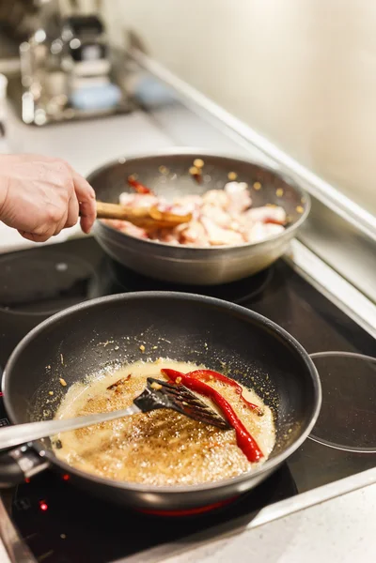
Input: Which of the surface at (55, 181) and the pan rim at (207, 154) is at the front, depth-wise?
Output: the surface at (55, 181)
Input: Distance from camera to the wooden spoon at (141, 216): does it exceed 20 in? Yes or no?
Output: yes
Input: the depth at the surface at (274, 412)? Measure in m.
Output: approximately 0.964 m
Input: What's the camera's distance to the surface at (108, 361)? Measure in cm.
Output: approximately 103.1 cm
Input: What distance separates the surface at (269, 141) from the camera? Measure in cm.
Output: approximately 139.2 cm
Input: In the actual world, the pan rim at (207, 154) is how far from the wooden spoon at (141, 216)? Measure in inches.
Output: approximately 8.8 in
